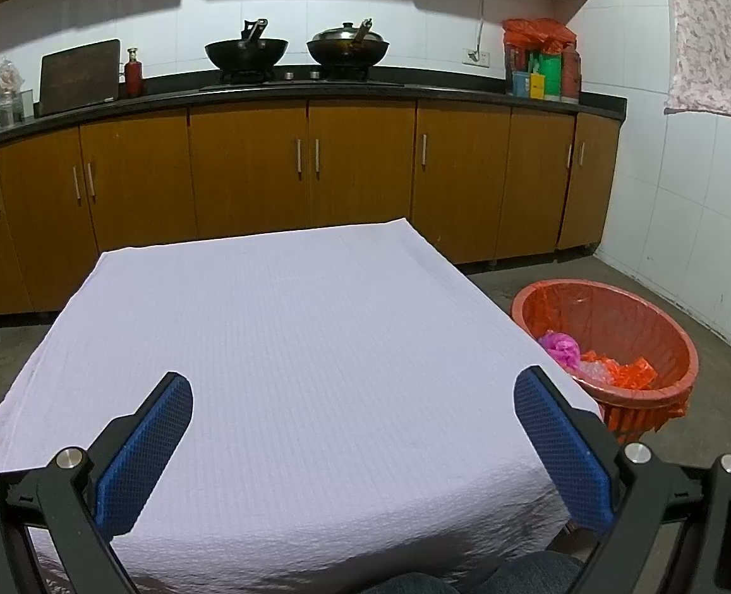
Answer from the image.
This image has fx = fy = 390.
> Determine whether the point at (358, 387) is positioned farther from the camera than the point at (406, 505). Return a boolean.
True
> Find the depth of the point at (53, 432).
24.9 centimeters.
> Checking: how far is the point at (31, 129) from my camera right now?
82.2 centimeters.
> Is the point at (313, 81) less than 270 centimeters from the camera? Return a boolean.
True
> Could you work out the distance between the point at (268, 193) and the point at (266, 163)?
10.1 centimeters.
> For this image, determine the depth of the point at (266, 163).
115.4 centimeters.
